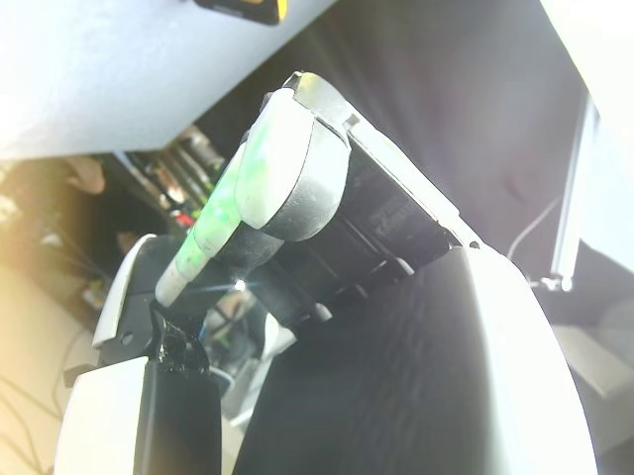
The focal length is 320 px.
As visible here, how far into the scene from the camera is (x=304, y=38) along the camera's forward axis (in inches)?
29.36

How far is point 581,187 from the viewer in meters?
0.40
